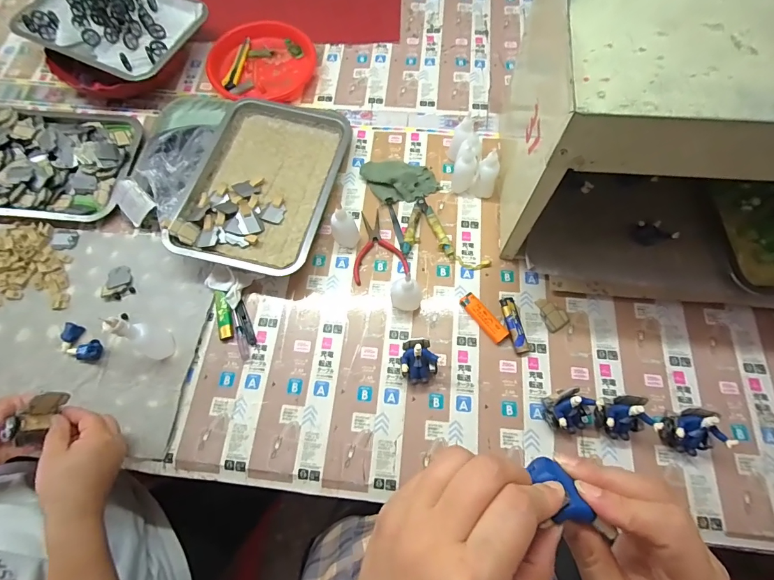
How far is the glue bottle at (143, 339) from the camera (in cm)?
49.0
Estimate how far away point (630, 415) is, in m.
0.430
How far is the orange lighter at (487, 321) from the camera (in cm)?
53.2
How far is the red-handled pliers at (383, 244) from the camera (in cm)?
58.1
